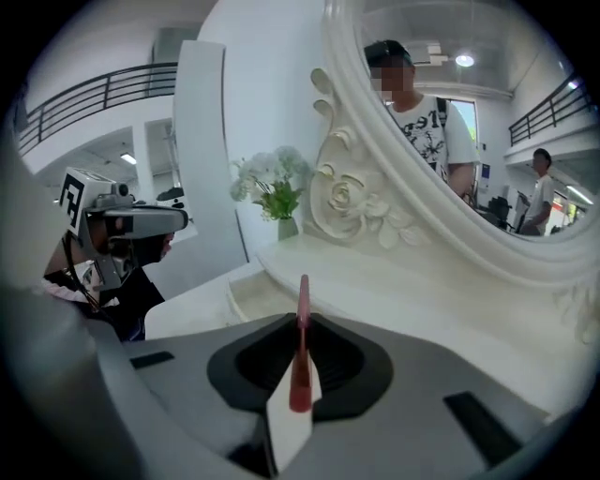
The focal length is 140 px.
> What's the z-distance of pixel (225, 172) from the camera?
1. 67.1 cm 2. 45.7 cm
1.
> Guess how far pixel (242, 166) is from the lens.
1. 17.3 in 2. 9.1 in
2.
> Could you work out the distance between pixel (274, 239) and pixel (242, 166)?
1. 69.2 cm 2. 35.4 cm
2.
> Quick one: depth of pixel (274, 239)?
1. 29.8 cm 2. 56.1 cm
2.
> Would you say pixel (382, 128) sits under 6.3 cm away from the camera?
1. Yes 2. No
2.
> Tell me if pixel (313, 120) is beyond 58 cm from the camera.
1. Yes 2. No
2.
